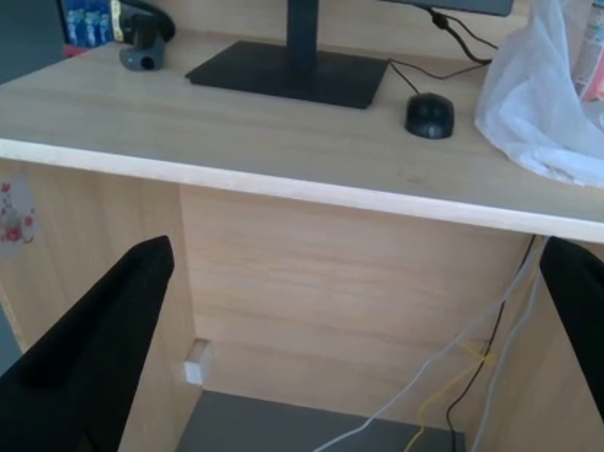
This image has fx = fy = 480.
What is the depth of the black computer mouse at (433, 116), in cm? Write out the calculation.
True span ≈ 4.9 cm
Edges: (406, 116), (453, 116)
Span in the image = 453 - 406 = 47 px
Depth = focal length × true span / span in the image = 480 × 4.9 / 47 = 50.0 cm
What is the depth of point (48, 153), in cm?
41.7
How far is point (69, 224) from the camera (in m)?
0.648
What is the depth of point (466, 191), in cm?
41.5
